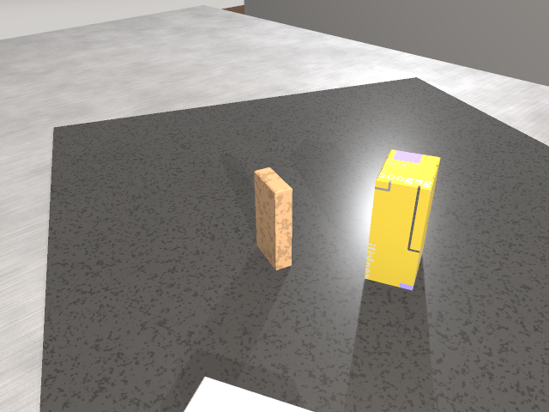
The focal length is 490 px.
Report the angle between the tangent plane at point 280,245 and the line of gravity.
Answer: 0°
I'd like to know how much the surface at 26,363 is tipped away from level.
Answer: 0°
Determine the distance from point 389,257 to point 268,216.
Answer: 3 inches
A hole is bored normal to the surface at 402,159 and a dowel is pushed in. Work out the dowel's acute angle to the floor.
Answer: 90°
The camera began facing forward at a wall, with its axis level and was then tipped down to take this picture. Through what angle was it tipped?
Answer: 33°
